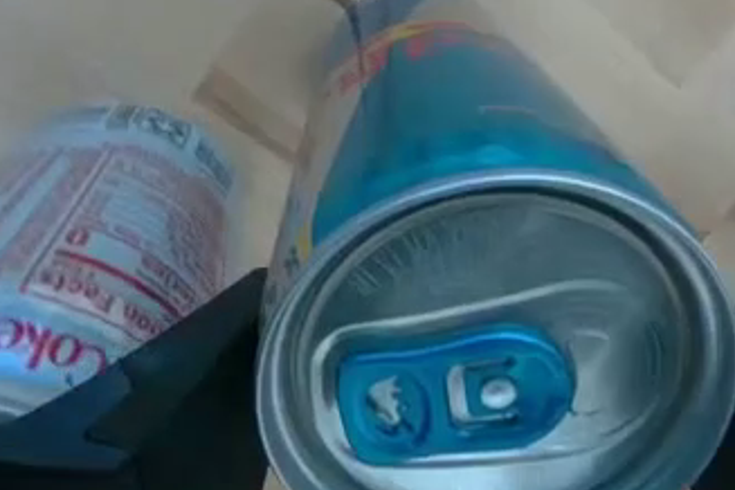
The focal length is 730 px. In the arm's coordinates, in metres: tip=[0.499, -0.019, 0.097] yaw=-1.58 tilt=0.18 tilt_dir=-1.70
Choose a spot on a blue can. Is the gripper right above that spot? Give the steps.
Blue can: at (461, 282)
Where the gripper would land: (467, 302)
Error right in the image ≈ -0.009 m
Error up in the image ≈ 0.020 m
Image right, in the arm's axes = (cos(yaw), sin(yaw)) = (cos(-1.58), sin(-1.58)) = (-0.009, -1.000)
Image up, in the arm's axes = (-sin(yaw), cos(yaw)) = (1.000, -0.009)
Move = error right * image right + error up * image up = -0.009 * (-0.009, -1.000) + 0.020 * (1.000, -0.009) = (0.020, 0.009) m
Target = tip + move = (0.499, -0.019) + (0.020, 0.009) = (0.519, -0.010) m
Distance to move = sqrt(0.020^2 + 0.009^2) = 0.022 m
Lined up (within 0.02 m)? 0.022 >= 0.02, so no
